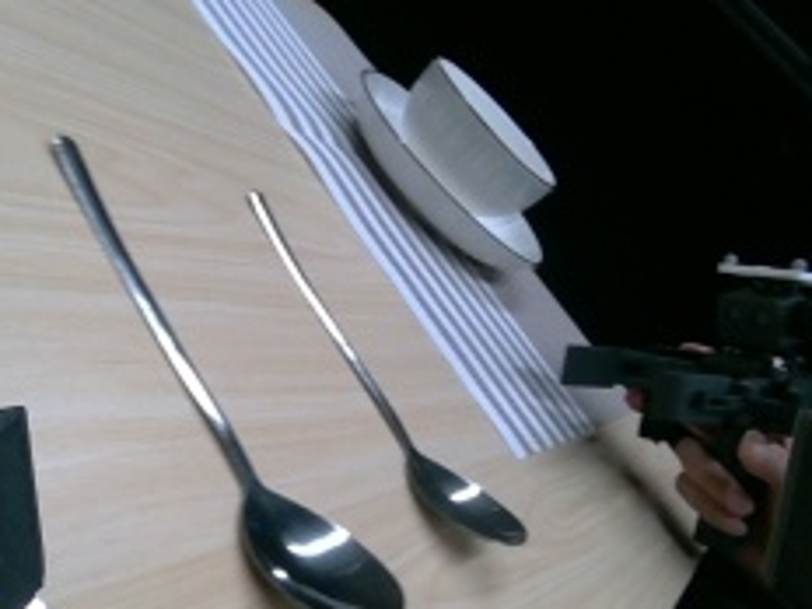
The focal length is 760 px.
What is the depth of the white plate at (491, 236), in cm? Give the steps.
Actual span ≈ 15.0 cm
Edges: (361, 99), (518, 269)
Span in pixels = √((518 − 361)² + (269 − 99)²) = 231 px
Depth = focal length × actual span / span in pixels = 760 × 15.0 / 231 = 49.4 cm
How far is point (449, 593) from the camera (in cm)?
24.7
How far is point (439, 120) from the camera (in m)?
0.484
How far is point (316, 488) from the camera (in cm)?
23.2
